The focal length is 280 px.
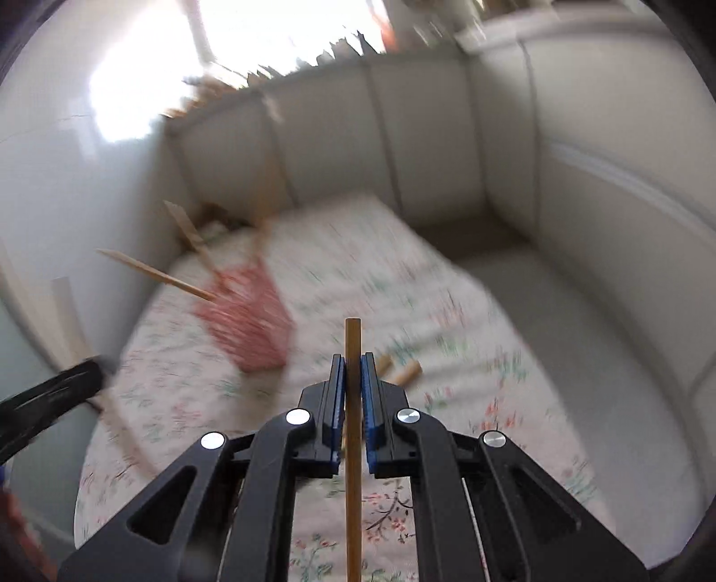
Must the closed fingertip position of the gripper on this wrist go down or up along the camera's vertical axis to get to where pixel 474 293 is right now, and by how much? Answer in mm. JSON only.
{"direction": "up", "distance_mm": 40}

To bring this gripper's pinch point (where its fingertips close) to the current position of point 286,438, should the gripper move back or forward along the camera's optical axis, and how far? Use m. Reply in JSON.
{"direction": "back", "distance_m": 0.064}

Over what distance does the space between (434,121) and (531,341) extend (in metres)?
0.860

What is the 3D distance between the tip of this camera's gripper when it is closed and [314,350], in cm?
18.3

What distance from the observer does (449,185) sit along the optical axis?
1.055 meters

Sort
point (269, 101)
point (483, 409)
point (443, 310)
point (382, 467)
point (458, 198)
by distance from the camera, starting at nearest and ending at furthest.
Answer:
point (382, 467)
point (483, 409)
point (443, 310)
point (269, 101)
point (458, 198)

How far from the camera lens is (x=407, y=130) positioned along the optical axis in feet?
2.969

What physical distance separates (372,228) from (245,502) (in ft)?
1.652

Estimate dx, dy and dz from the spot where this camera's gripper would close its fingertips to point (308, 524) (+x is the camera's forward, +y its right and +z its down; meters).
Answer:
(0.024, -0.035, 0.135)

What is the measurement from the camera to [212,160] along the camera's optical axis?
2.937 feet

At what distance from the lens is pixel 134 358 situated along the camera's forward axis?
377 millimetres

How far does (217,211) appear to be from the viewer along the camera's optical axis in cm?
88.3

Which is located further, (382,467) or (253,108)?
(253,108)

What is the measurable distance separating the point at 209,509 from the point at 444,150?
3.878 ft

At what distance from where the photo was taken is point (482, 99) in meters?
0.763

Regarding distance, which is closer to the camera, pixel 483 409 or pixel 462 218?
pixel 483 409

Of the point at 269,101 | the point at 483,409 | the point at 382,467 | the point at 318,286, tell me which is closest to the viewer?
the point at 382,467

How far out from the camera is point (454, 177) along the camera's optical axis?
103.3cm

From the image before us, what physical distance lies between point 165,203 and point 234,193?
0.310m

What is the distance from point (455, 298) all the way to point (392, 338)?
0.301 ft

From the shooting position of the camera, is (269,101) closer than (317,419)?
No

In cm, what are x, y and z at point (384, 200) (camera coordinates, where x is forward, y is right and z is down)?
(107.8, 12.7, -39.0)

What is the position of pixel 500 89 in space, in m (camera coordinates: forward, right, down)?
(0.631, 0.493, -0.692)

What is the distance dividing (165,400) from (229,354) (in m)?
0.123

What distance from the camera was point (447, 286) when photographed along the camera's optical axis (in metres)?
0.331

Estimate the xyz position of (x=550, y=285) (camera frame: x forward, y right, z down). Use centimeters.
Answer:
(68.0, 59.6, -3.1)

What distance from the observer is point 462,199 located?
109.8 centimetres
